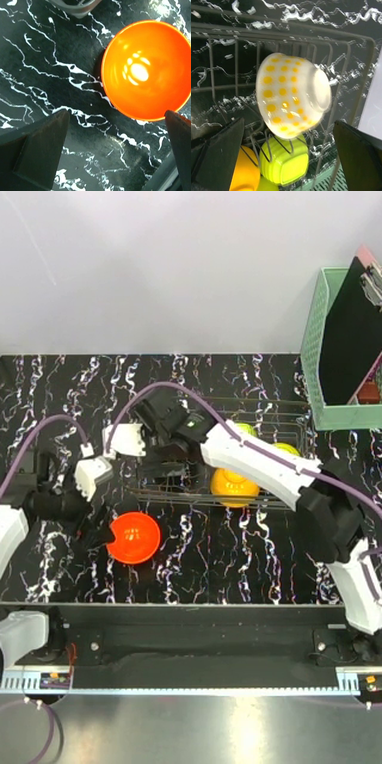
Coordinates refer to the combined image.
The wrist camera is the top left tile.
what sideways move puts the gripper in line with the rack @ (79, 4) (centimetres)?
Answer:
left: 5.2
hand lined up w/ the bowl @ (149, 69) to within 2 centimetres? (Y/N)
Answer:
N.
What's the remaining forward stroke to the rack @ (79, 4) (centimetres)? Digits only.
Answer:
14.6
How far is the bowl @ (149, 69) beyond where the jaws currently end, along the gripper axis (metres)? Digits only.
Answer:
0.081
